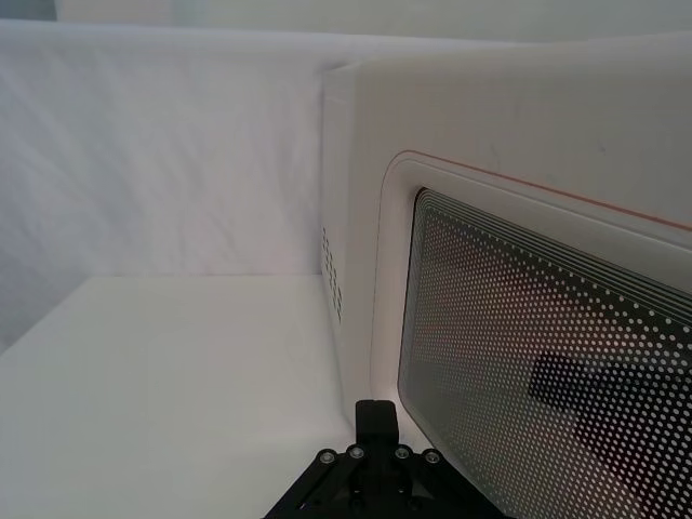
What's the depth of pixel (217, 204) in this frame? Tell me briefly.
20.6 inches.
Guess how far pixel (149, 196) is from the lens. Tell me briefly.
Around 20.0 inches.
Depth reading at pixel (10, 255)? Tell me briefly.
The depth is 20.3 inches.
